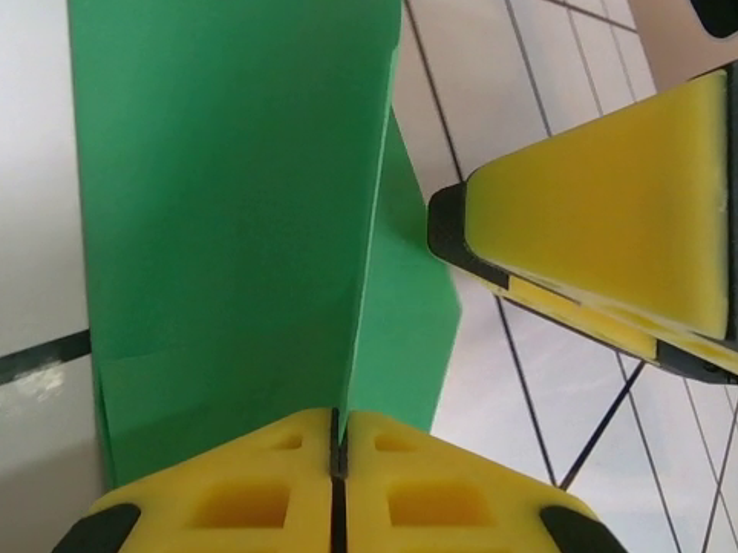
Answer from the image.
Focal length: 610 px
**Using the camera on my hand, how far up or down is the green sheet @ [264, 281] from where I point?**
0.4 centimeters up

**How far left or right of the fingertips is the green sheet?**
1.6 centimeters to the left

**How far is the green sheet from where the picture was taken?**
about 12.8 centimeters

